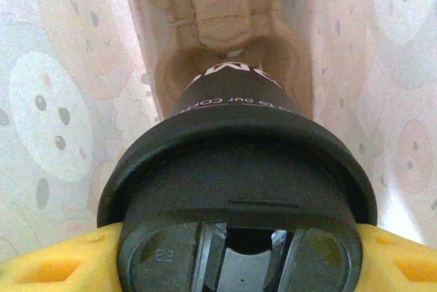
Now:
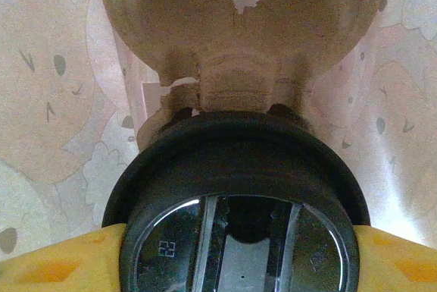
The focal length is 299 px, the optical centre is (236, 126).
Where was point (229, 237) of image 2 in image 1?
moved
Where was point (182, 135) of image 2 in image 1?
moved
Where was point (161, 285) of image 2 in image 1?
moved
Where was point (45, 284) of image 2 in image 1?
on the gripper
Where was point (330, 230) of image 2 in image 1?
moved
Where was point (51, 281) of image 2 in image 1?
on the gripper
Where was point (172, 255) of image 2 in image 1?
moved
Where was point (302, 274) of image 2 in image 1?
moved
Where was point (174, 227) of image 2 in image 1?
moved
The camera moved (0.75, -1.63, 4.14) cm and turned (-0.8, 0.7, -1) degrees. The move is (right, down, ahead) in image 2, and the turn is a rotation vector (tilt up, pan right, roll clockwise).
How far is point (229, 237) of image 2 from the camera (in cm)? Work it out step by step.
In image 1: it moved, so can't triangulate
Depth by eye ≈ 8.0 cm
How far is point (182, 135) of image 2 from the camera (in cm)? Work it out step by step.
In image 1: it moved, so can't triangulate
Depth by eye ≈ 8.6 cm
